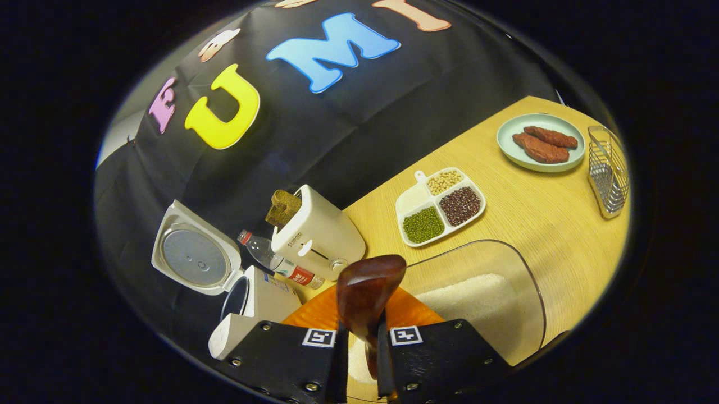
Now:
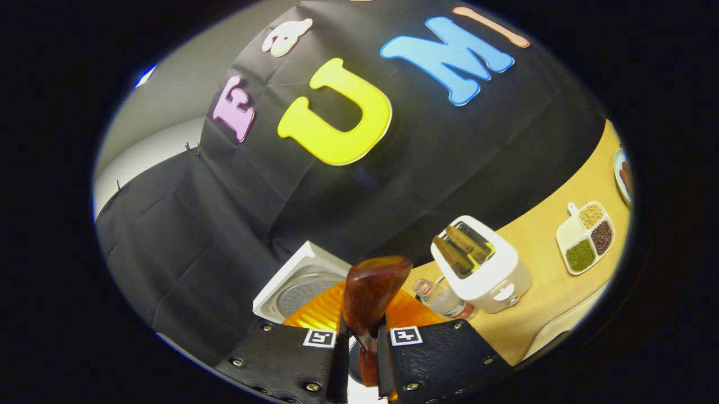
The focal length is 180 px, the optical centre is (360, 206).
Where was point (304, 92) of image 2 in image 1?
[206, 93]
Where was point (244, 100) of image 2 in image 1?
[170, 98]
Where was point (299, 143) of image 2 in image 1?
[197, 133]
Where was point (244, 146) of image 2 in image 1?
[163, 137]
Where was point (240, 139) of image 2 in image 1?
[162, 131]
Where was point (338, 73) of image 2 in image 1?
[231, 76]
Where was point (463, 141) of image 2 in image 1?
[316, 122]
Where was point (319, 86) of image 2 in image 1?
[216, 87]
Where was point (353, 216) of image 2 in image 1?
[233, 194]
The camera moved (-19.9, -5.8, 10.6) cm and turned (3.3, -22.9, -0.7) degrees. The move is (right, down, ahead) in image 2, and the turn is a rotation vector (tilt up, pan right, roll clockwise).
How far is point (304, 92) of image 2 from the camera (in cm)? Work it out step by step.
Match in image 1: (206, 93)
Lens distortion: too large to triangulate
Estimated depth ≈ 42.7 cm
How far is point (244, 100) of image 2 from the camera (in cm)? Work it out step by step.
Match in image 1: (170, 98)
Lens distortion: too large to triangulate
Estimated depth ≈ 48.9 cm
